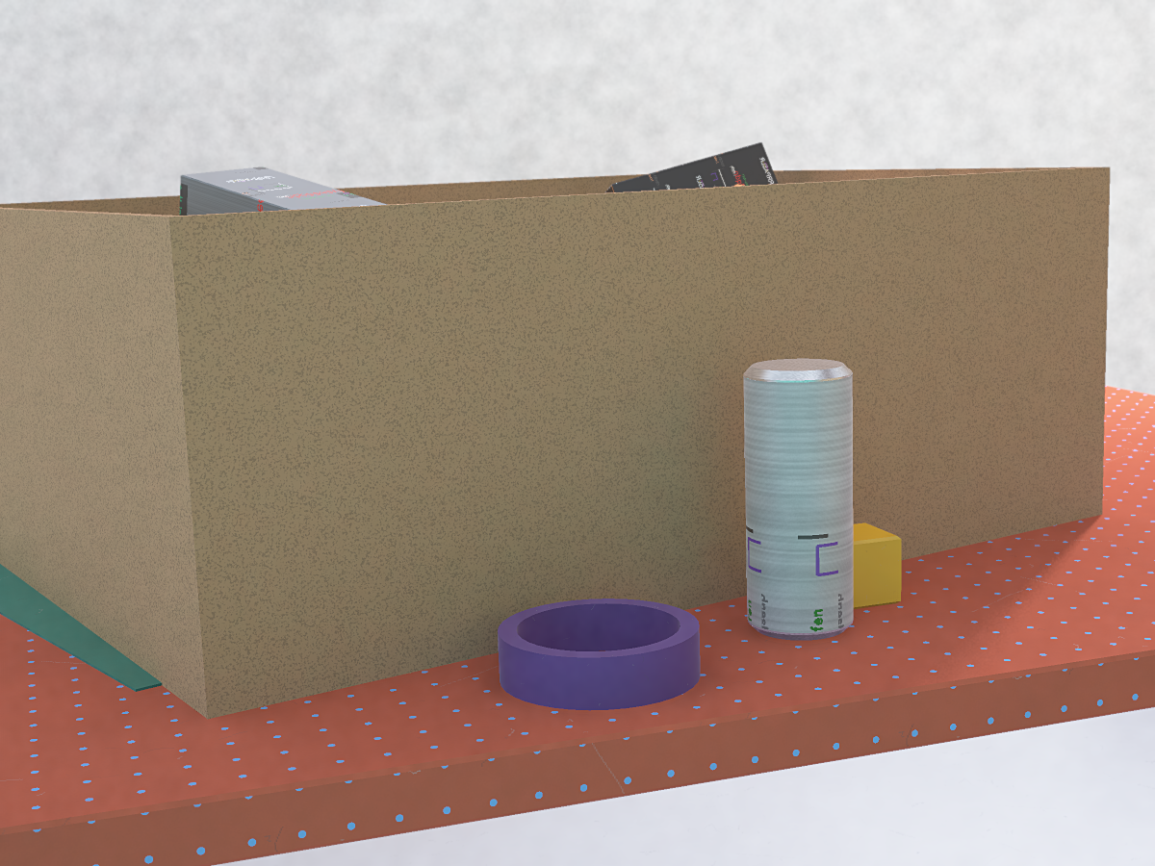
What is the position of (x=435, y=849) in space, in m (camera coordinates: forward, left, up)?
(2.164, 0.189, -0.554)

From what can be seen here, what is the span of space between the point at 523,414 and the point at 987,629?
0.254 meters

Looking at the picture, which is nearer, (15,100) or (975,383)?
(975,383)

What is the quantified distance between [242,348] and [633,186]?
507mm

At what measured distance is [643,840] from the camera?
216.9 centimetres

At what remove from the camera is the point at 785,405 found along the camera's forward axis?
0.777 m

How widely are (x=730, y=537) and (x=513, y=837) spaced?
1.419m

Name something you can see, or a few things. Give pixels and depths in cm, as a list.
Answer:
- can (799, 497): 78.4 cm

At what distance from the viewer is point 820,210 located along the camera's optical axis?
877mm

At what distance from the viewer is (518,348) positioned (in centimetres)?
78.2

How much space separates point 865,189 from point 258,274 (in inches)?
14.09

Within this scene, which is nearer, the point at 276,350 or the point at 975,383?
the point at 276,350

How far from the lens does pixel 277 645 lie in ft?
2.399

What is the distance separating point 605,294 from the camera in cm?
80.6

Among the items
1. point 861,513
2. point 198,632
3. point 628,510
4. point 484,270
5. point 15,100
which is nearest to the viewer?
point 198,632

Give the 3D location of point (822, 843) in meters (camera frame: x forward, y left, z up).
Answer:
(2.142, -0.323, -0.541)

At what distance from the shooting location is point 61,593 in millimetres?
895

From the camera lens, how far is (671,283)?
0.828 meters
